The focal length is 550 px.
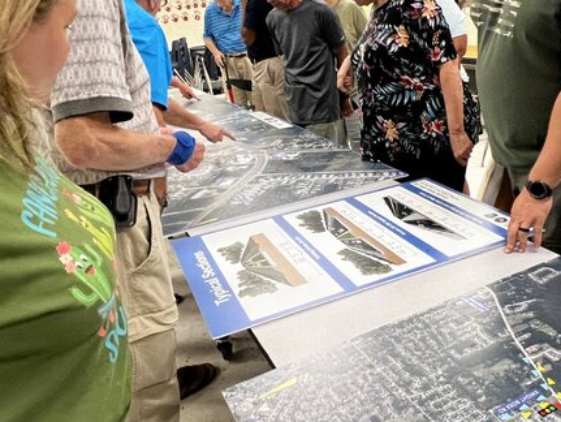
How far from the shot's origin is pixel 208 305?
122 cm

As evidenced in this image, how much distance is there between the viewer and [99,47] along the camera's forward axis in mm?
1075

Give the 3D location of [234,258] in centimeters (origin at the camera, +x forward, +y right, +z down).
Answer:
(143, -11, 12)

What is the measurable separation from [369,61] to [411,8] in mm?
239

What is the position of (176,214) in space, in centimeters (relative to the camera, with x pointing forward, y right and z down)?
(190, -33, 1)

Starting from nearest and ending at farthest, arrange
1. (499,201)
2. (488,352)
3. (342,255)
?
(488,352), (342,255), (499,201)

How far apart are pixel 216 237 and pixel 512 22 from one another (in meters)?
0.98

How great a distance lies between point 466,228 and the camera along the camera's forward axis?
1378mm

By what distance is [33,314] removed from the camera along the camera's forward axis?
58cm

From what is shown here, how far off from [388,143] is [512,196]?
53cm

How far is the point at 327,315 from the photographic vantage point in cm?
110

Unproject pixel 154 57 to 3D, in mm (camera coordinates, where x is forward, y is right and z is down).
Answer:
(1534, -330, -414)

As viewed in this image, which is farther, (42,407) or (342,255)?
(342,255)

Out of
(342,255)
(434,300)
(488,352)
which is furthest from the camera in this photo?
(342,255)

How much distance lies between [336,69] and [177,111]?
1.33m

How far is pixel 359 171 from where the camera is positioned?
2.02m

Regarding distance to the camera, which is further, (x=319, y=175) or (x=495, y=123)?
(x=319, y=175)

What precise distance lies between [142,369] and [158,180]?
0.50 meters

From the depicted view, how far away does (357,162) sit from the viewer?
2137 mm

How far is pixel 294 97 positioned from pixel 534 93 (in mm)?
2074

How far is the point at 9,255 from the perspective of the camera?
565 millimetres

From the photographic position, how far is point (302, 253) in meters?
1.40
